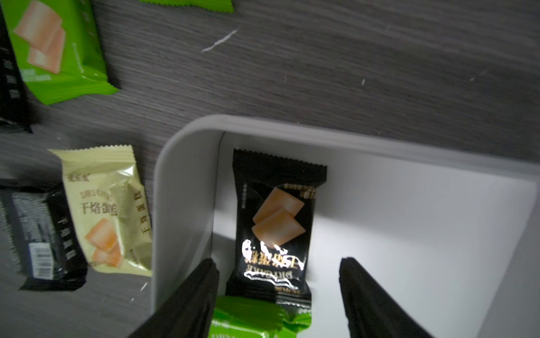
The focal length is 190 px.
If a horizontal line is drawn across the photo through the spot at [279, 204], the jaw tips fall below it.
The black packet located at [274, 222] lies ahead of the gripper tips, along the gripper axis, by 0.018 metres.
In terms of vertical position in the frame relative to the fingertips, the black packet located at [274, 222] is further up.
